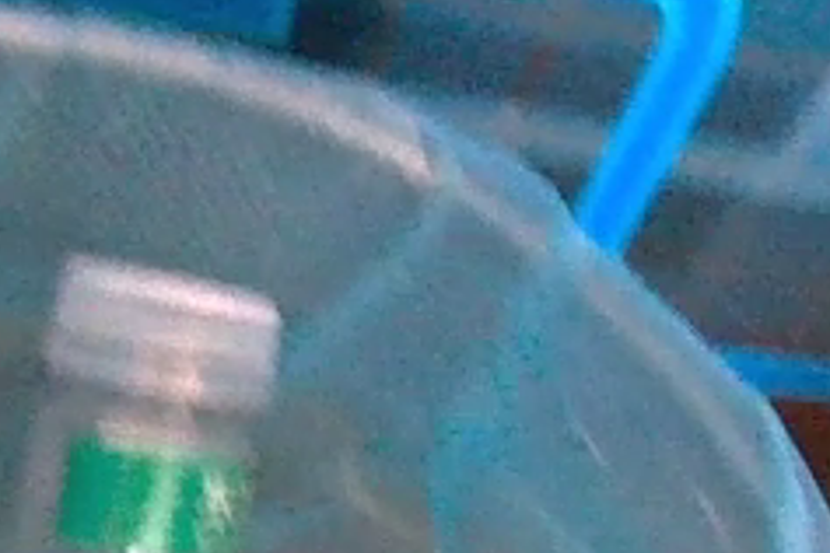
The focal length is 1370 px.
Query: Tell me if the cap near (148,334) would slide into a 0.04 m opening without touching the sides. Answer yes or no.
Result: Yes
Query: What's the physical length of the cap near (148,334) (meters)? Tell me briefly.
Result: From one end to the other, the cap near (148,334) is roughly 0.038 m.
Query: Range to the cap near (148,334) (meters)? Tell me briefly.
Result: Relative to the camera, the cap near (148,334) sits at a depth of 0.232 m.
